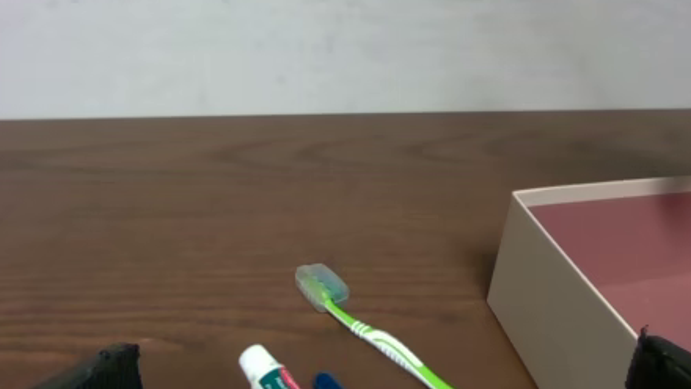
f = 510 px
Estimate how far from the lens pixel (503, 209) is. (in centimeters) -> 45.5 cm
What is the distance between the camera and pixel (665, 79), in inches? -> 25.8 in
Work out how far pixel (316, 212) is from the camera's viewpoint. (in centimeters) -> 44.4 cm
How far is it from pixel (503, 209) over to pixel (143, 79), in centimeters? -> 41.3 cm
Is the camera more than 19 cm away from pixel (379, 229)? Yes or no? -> yes
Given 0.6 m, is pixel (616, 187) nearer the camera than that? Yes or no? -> yes
